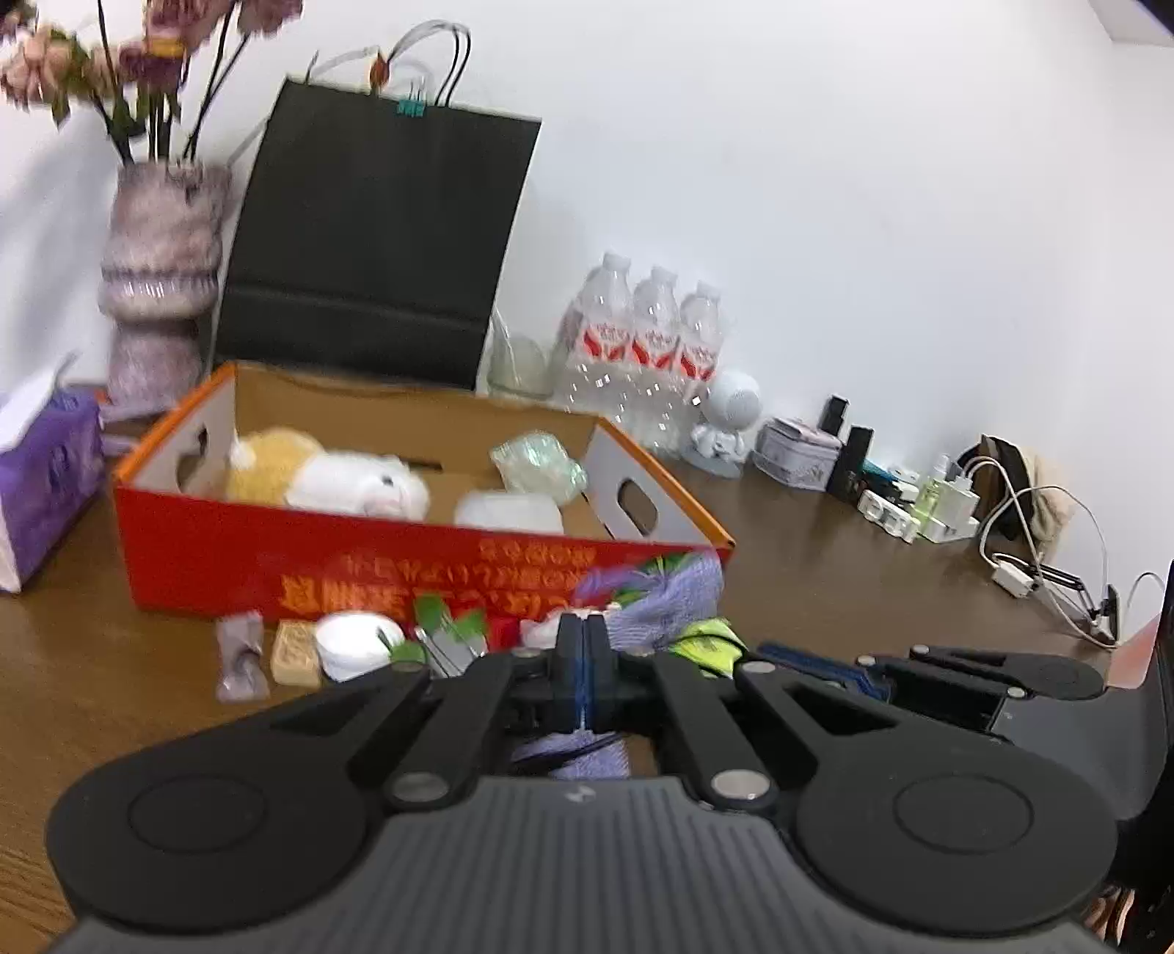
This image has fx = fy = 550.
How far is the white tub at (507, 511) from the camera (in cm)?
33.4
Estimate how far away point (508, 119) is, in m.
0.407
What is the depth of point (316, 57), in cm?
39.4
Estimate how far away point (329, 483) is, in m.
0.272
